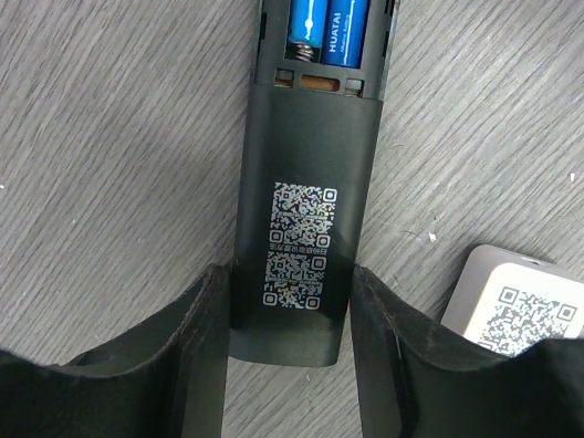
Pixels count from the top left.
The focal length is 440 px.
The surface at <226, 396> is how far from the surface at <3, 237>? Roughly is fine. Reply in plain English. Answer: Going straight from the surface at <3, 237> to the surface at <226, 396> covers 4 in.
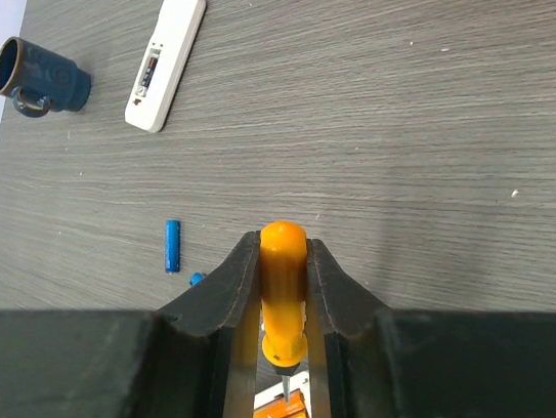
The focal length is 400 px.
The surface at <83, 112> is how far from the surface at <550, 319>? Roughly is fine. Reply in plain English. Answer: Going straight from the surface at <550, 319> to the surface at <83, 112> covers 20 in.
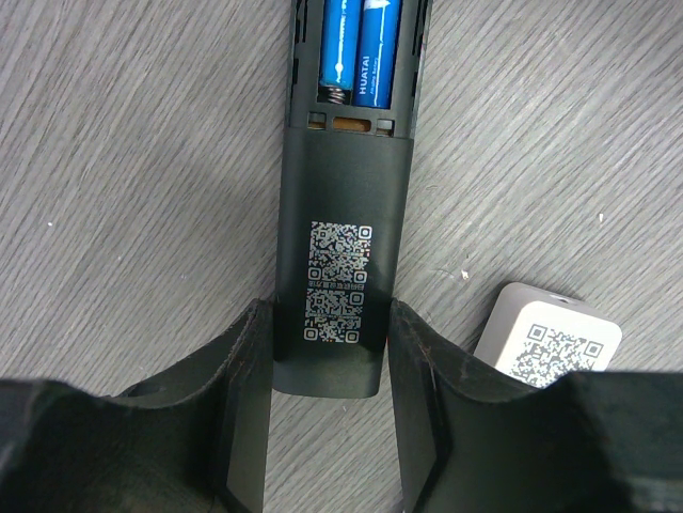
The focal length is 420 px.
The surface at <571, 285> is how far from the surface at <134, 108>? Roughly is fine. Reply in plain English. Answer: Going straight from the surface at <134, 108> to the surface at <571, 285> covers 6 in.
